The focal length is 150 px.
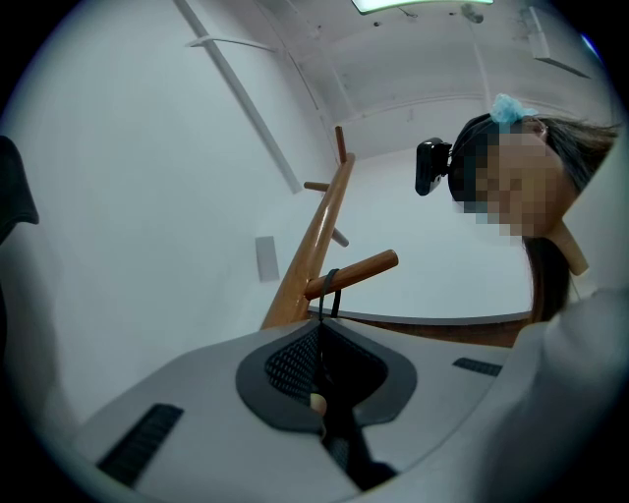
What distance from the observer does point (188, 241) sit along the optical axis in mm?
471

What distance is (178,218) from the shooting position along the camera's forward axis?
0.436 metres

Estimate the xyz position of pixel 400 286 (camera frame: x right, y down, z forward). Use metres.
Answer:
(0.300, 0.128, 0.474)

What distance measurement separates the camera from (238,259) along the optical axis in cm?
65.9

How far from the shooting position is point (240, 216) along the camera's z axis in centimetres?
66.9

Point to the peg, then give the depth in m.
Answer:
(359, 272), 0.131 m

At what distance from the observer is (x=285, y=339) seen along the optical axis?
7.6 cm

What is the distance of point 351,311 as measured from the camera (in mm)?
499

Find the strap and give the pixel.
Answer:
(329, 291)

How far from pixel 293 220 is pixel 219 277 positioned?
19.28 inches

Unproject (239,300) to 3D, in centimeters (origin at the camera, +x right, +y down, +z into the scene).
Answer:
(-36.5, 24.0, 64.6)

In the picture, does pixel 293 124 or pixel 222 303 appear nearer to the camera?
pixel 222 303

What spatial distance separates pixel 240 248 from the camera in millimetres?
670

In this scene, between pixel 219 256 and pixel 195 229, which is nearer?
pixel 195 229

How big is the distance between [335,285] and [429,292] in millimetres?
465

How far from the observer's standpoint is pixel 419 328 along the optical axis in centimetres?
44.4

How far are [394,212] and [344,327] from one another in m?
0.794

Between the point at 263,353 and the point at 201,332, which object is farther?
the point at 201,332

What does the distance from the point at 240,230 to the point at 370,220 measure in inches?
26.51
